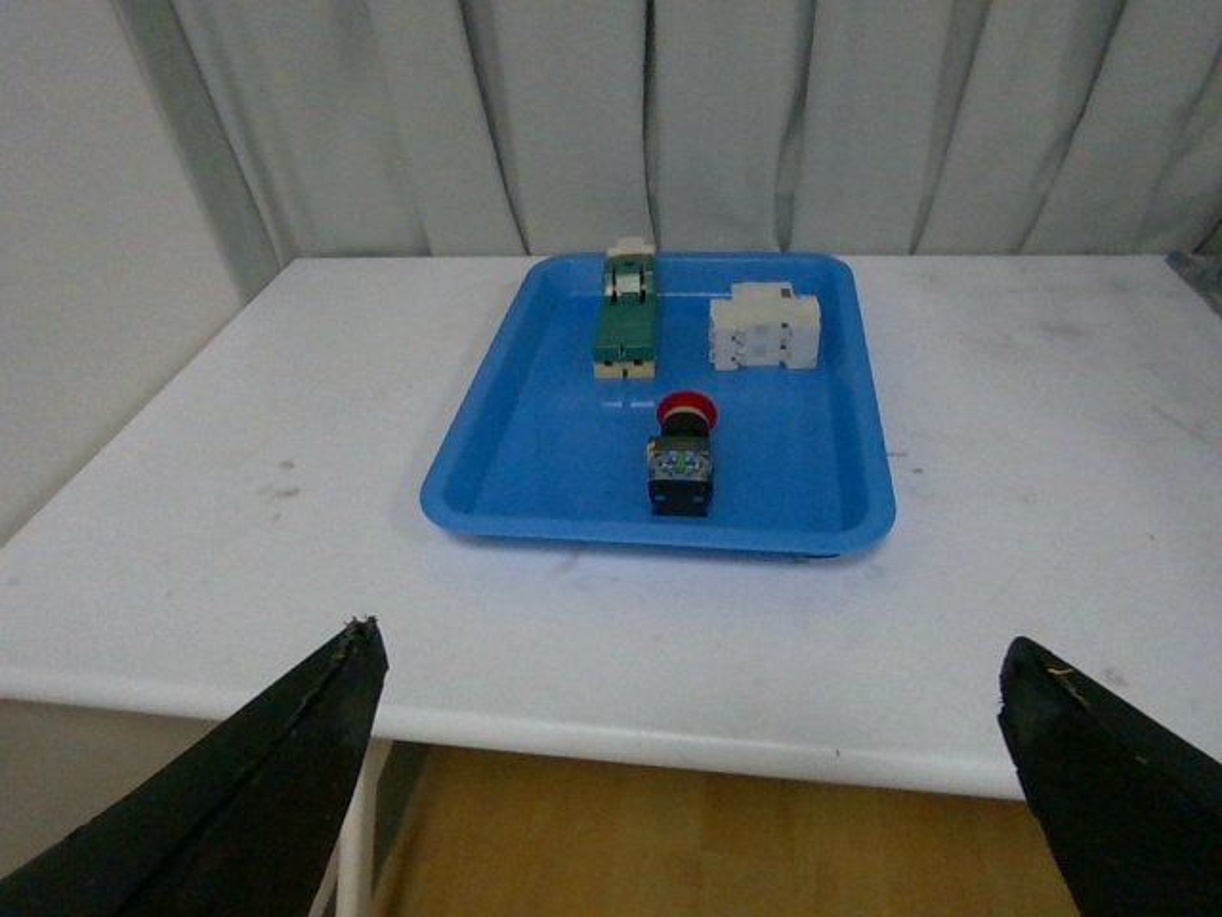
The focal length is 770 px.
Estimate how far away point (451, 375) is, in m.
0.609
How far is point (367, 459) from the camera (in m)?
0.535
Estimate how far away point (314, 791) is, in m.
0.083
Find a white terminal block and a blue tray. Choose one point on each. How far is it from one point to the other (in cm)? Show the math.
White terminal block: at (766, 325), depth ≈ 54.5 cm
Blue tray: at (541, 459), depth ≈ 51.4 cm
Gap in the image plane ≈ 18.5 cm
Depth gap = 54.5 − 51.4 = 3.1 cm
Distance = √(gap in the image plane² + depth gap²) = √(18.5² + 3.1²) = 18.8 cm
